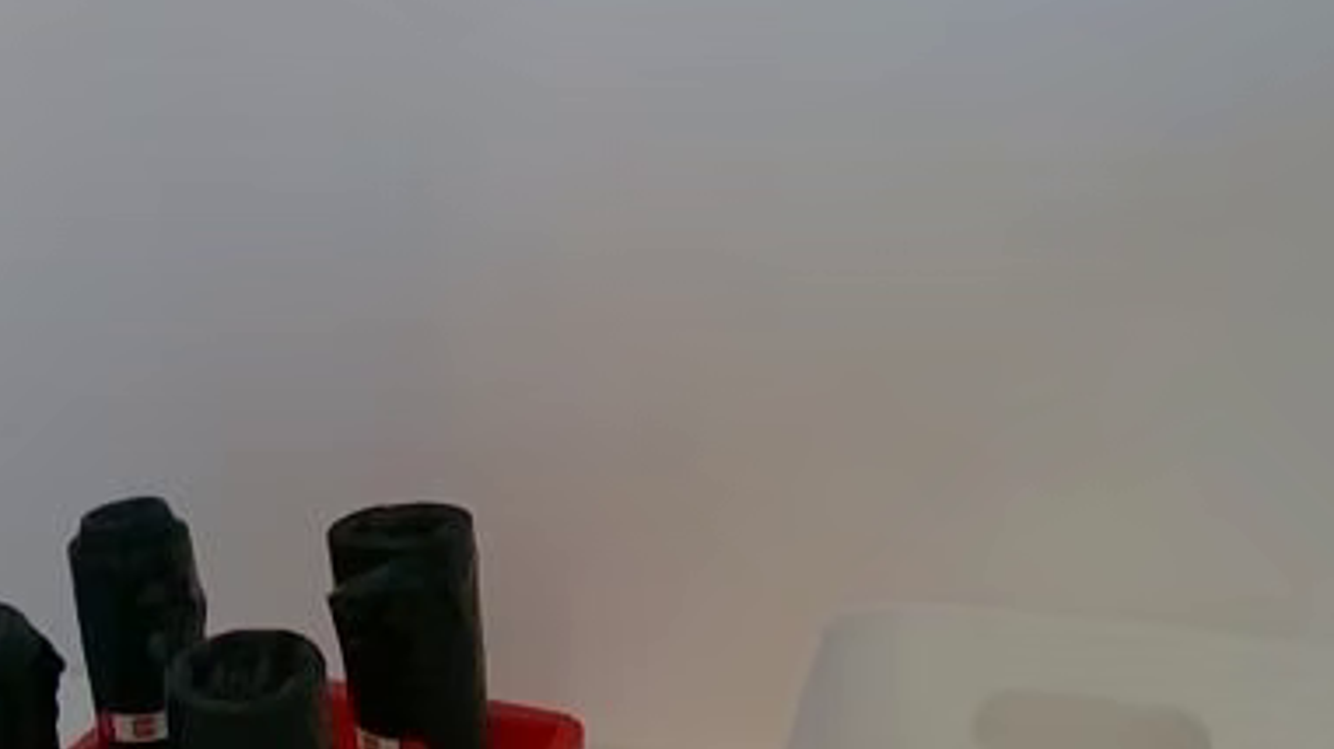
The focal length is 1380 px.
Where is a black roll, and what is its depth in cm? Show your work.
Location: (404, 558)
Endpoints: (358, 735), (484, 725)
Span in the image = sqrt((484 - 358)^2 + (735 - 725)^2) = 126 px
Actual span ≈ 4.1 cm
Distance from the camera = focal length * actual span / span in the image = 1380 * 4.1 / 126 = 44.9 cm
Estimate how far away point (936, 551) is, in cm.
55.0
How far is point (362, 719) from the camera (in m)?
0.45
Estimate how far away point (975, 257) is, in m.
0.50
